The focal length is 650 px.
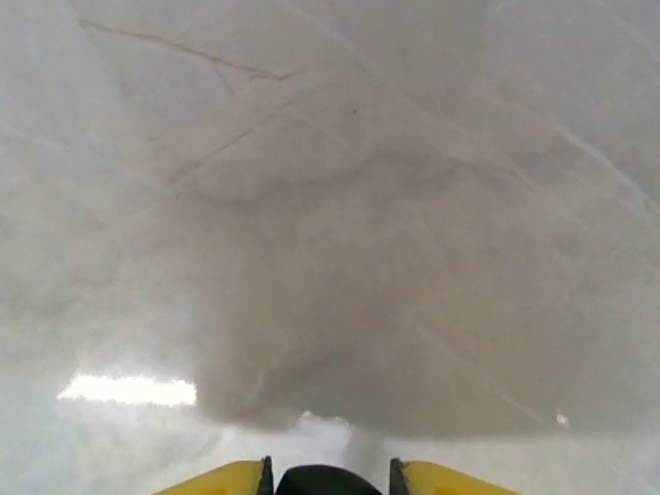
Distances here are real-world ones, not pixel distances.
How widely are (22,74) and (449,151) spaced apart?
0.06 metres

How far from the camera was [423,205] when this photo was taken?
0.293ft

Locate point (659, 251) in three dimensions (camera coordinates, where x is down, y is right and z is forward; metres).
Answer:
(0.001, 0.046, 0.090)

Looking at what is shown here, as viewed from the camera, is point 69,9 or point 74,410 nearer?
point 69,9

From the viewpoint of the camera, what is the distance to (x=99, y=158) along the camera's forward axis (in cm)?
8.9

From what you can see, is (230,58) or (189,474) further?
(189,474)

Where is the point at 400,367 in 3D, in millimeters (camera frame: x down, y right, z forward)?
(18, 11, 98)

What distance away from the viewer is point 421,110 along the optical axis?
8.5cm

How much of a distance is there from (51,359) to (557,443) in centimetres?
8.1

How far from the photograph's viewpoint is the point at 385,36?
82mm

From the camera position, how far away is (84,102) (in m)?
0.09

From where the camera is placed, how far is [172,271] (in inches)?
3.71

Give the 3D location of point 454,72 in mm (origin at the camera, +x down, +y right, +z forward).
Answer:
(-22, 16, 83)

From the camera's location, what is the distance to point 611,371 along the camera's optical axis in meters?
0.10

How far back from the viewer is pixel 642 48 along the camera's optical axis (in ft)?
0.27

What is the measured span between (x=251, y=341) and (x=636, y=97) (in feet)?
0.21

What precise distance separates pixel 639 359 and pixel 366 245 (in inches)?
1.76

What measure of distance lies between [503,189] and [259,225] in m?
0.03

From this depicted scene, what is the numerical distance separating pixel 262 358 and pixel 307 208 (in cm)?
2.5

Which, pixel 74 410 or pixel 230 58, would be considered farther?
pixel 74 410

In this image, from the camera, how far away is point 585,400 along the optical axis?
0.10 meters
